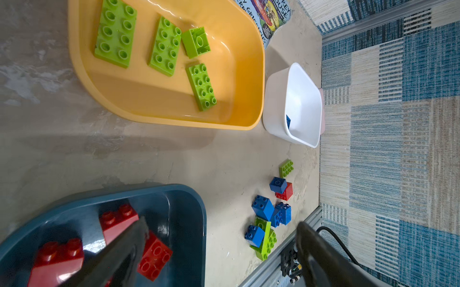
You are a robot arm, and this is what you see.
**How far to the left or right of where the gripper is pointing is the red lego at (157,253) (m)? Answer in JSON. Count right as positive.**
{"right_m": -0.072}

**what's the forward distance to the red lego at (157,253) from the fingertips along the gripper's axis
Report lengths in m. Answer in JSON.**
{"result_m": 0.041}

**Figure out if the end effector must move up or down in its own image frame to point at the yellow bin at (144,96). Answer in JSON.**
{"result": "up"}

